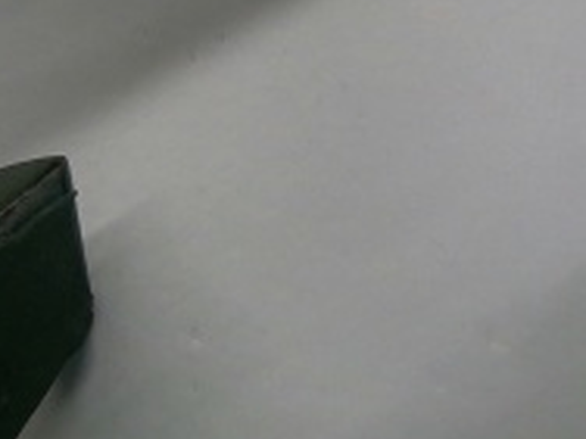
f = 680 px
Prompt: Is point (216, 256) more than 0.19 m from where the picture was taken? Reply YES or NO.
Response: NO

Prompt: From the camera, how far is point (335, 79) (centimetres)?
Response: Roughly 11.0 cm.

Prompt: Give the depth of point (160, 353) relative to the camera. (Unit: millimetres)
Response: I'd estimate 96 mm.

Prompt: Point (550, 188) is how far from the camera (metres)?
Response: The camera is 0.100 m from point (550, 188).

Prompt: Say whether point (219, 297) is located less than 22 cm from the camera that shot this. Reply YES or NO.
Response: YES

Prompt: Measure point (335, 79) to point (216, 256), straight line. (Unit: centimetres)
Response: About 3.5 cm.

